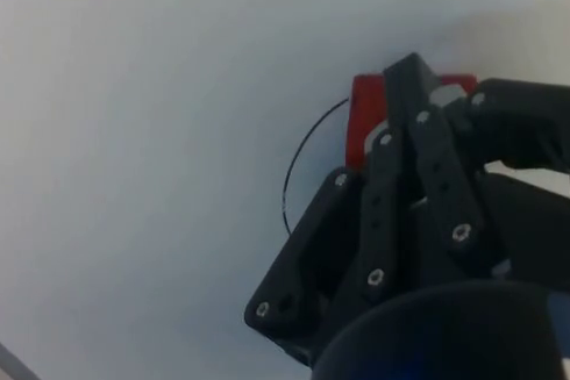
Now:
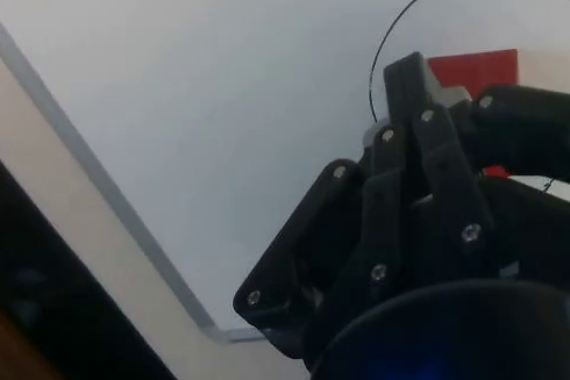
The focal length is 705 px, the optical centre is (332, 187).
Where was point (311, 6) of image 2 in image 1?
[198, 125]
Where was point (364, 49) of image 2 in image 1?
[271, 169]
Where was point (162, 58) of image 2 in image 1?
[16, 191]
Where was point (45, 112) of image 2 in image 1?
out of view
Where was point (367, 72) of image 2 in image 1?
[277, 194]
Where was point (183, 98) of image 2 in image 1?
[50, 233]
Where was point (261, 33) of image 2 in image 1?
[138, 157]
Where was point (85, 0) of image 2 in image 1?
out of view
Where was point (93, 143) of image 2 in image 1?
out of view
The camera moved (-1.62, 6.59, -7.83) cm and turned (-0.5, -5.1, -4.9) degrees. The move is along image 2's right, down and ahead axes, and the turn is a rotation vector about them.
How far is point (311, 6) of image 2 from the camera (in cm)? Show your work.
Match in image 1: (198, 125)
Lens distortion: small
Corrected for the turn = (198, 125) rotated by (0.5, 5.1, 4.9) degrees = (268, 111)
Parallax in y = 111 − 6 = 105 px
Pixels from centre = 111 − 187 = -76 px
Depth = (focal length × move down − pixels from centre × move ahead) ÷ parallax = (705 × 6.59 − (-76) × (-7.83)) ÷ 105 = (4645.95 − 595.08) ÷ 105 = 4050.87 ÷ 105 = 38.6 cm
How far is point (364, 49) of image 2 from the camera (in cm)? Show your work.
Match in image 1: (271, 169)
Lens distortion: small
Corrected for the turn = (271, 169) rotated by (0.5, 5.1, 4.9) degrees = (336, 160)
Parallax in y = 160 − 49 = 111 px
Pixels from centre = 160 − 187 = -27 px
Depth = (focal length × move down − pixels from centre × move ahead) ÷ parallax = (705 × 6.59 − (-27) × (-7.83)) ÷ 111 = (4645.95 − 211.41) ÷ 111 = 4434.54 ÷ 111 = 40.0 cm
